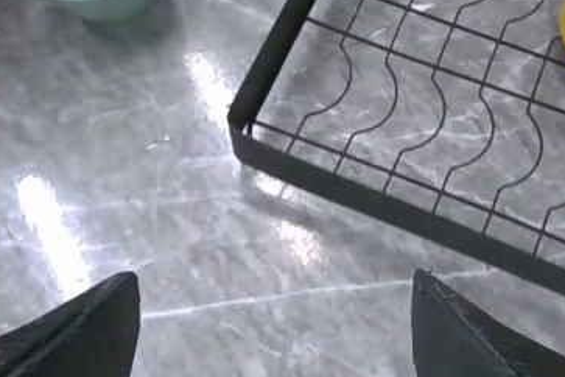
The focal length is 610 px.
Operator: Sorting detections by x ascending, would the dish rack seen at (x=408, y=94) come before or after an object sitting exactly at the image centre?
A) before
B) after
Robot: B
Operator: If the dish rack seen at (x=408, y=94) must end up exactly halfway across the photo, which way does it travel, right or left?
A) right
B) left
Robot: B
